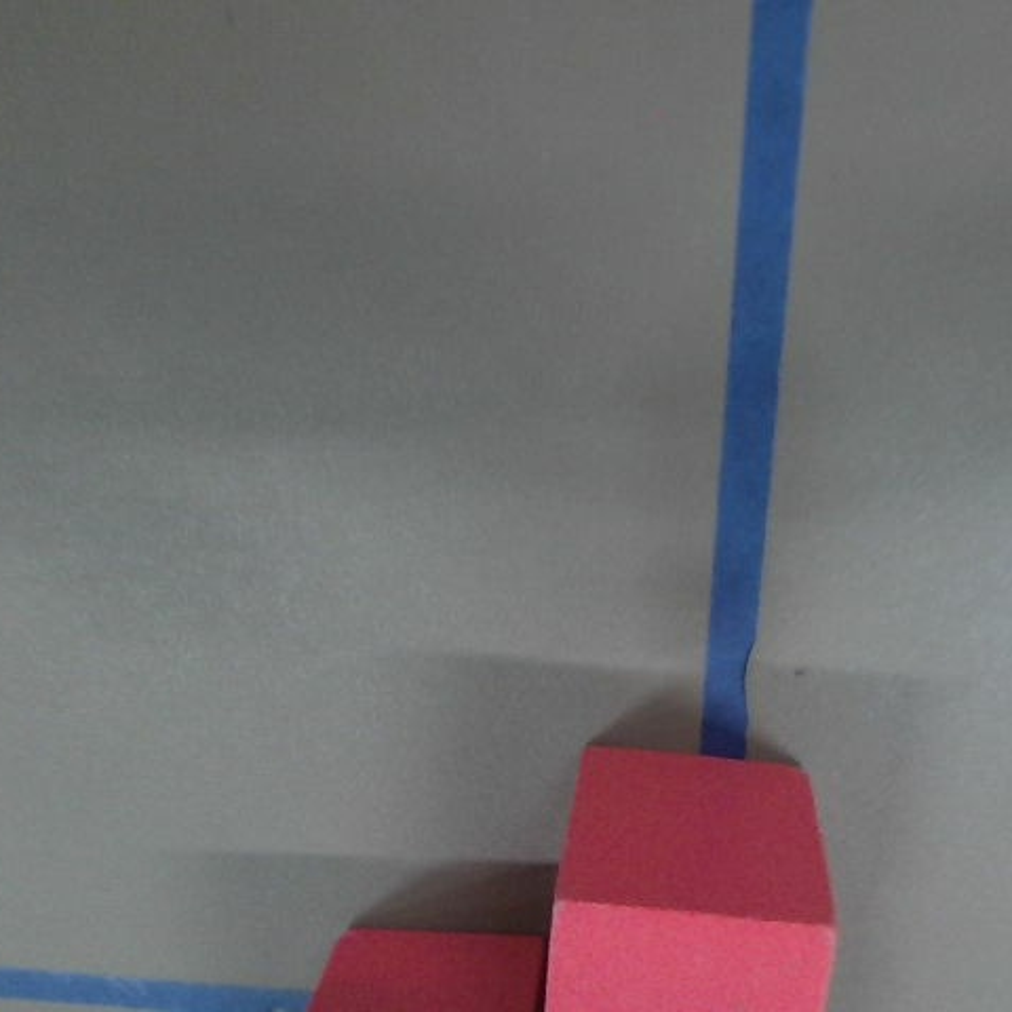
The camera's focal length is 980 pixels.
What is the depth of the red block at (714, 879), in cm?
16.5
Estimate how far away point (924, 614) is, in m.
0.203
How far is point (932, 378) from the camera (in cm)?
18.8
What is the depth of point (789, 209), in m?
0.180
